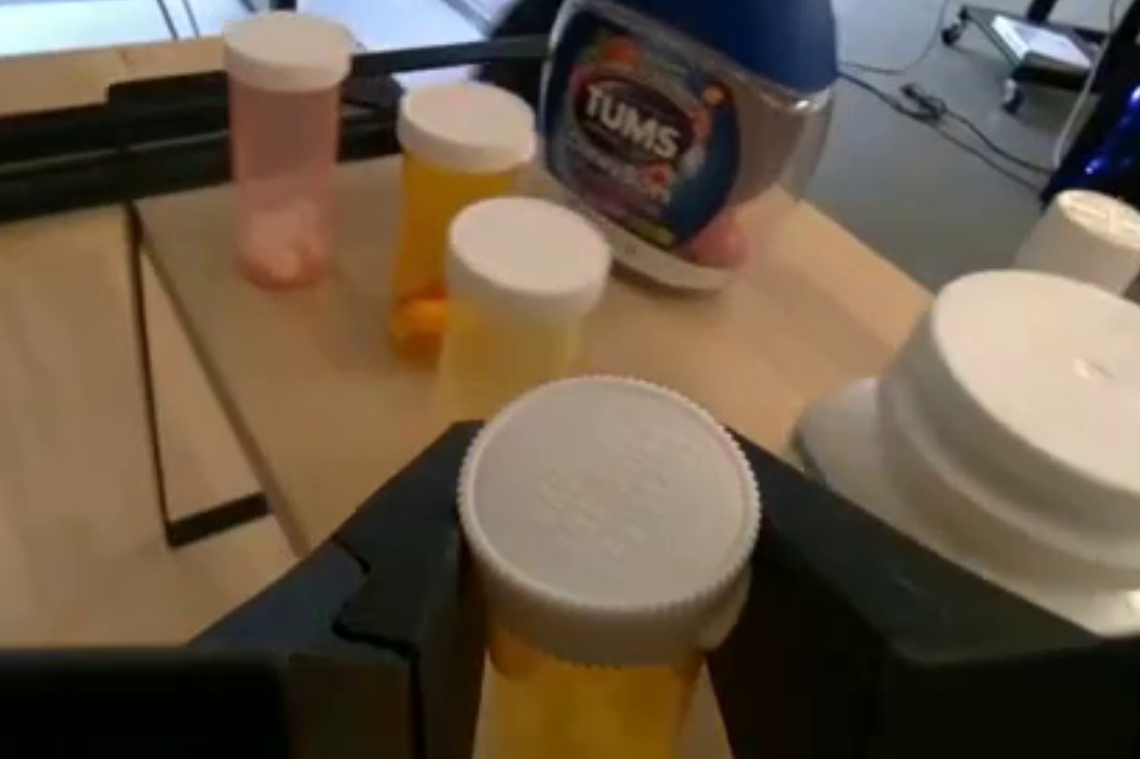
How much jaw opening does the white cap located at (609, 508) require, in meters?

About 0.026 m.

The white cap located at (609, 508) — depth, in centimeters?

About 7.8 cm.

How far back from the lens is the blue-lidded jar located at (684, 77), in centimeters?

About 20.4 cm.

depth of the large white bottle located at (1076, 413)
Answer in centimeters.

About 10.1 cm.

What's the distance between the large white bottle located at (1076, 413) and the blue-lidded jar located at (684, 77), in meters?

About 0.123 m.

